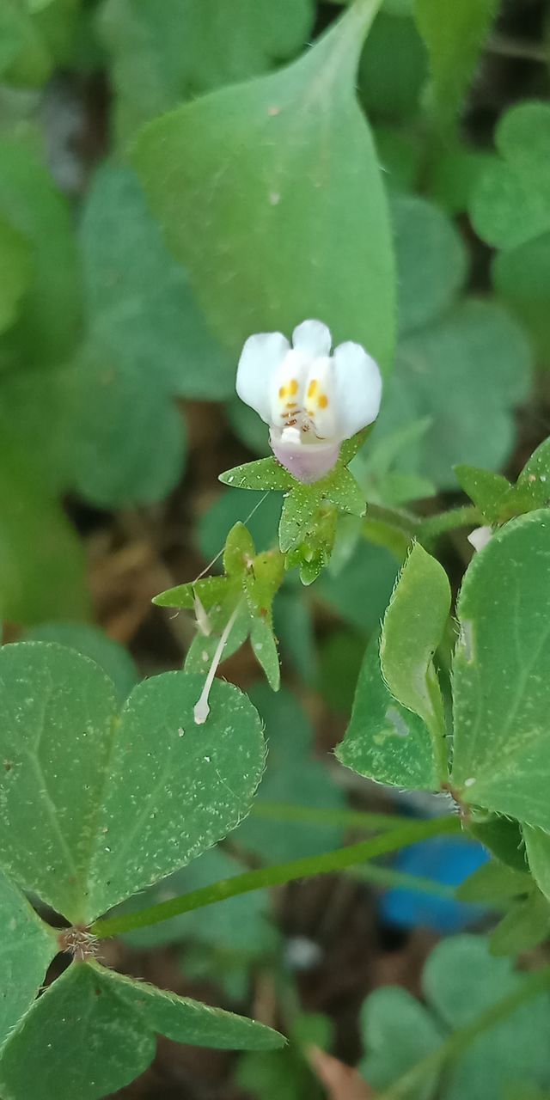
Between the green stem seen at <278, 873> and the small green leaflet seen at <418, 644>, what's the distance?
0.7 in.
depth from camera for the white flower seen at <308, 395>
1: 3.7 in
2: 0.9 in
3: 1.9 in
1: 3.7 in
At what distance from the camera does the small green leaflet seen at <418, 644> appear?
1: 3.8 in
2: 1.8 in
1: 3.8 in
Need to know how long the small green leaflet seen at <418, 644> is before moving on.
0.6 in.
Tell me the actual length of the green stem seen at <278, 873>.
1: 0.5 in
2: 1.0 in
2: 1.0 in
